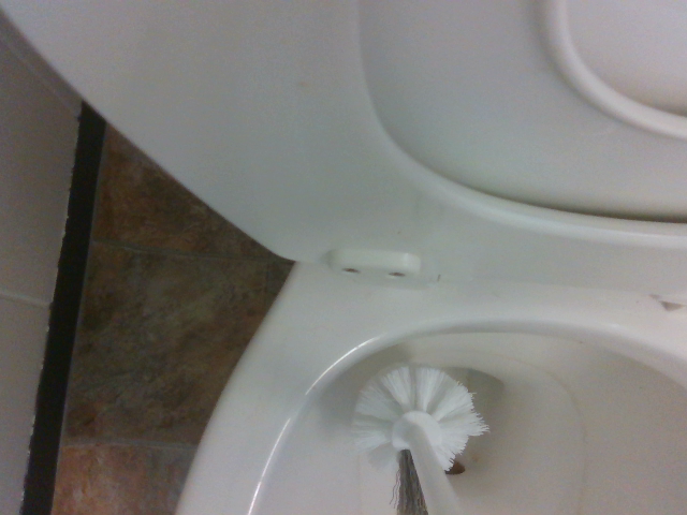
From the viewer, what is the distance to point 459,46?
0.160 metres

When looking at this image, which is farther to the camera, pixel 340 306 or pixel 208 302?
pixel 208 302

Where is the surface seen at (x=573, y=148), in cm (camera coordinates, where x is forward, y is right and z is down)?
(19.6, 6.8, -3.0)

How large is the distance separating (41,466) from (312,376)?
0.417 meters

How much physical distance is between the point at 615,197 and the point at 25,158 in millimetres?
463

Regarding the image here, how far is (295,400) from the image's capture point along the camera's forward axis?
313mm

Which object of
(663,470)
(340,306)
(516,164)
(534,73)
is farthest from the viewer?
(663,470)

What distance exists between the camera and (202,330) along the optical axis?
680 millimetres

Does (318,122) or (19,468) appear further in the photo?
(19,468)

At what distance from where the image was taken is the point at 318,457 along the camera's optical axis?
0.385m

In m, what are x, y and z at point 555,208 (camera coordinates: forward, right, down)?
(0.230, 0.074, -0.015)

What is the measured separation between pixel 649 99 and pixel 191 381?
57.5 cm

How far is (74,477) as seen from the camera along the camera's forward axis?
0.648 metres

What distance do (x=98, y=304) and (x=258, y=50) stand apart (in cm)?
57.6

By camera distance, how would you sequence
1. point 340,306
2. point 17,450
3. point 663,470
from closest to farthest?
point 340,306, point 663,470, point 17,450

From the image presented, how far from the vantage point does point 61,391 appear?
63.3 cm

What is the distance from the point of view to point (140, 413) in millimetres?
664

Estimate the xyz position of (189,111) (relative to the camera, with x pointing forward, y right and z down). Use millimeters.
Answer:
(172, -41, -37)

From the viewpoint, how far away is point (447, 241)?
0.811ft

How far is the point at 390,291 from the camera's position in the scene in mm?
321

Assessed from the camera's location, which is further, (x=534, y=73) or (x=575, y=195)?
(x=575, y=195)

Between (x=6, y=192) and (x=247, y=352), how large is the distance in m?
0.295

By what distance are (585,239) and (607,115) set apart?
6.6 cm
